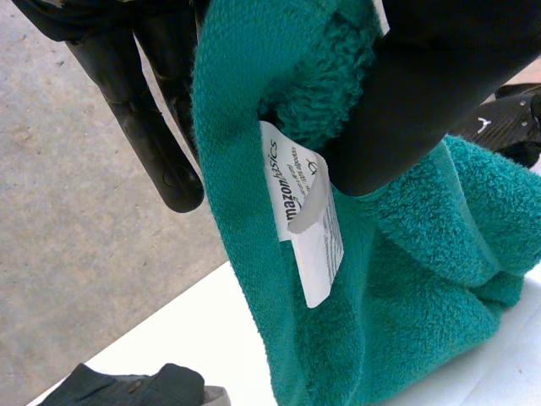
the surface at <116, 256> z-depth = 65.1 centimeters
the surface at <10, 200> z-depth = 56.2 centimeters
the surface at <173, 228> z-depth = 69.7 centimeters
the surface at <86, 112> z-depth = 59.7 centimeters
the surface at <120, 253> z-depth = 65.3 centimeters
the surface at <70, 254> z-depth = 61.3 centimeters
